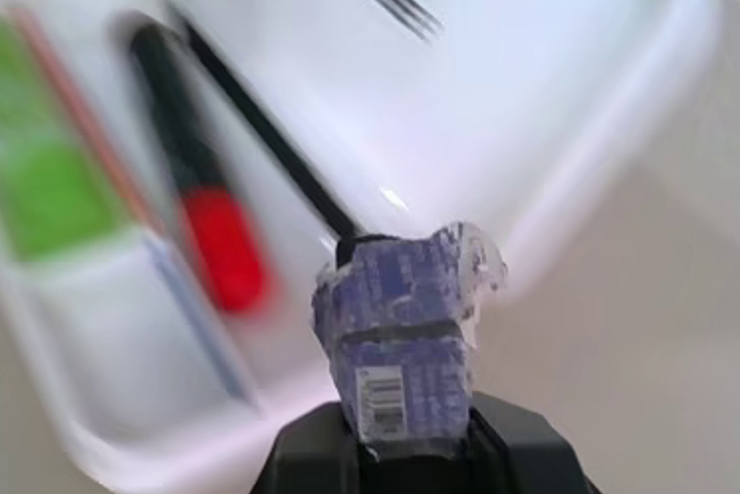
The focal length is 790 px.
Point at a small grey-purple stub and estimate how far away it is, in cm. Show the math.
Position in the image: (403, 338)
Edge pixels: (370, 446), (420, 238)
Size in pixels = sqrt((420 - 370)^2 + (446 - 238)^2) = 214 px
Real size ≈ 2.4 cm
Distance = focal length * real size / size in pixels = 790 * 2.4 / 214 = 8.9 cm
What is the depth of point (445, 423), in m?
0.083
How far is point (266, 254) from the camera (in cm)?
22.3
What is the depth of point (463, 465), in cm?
8.2
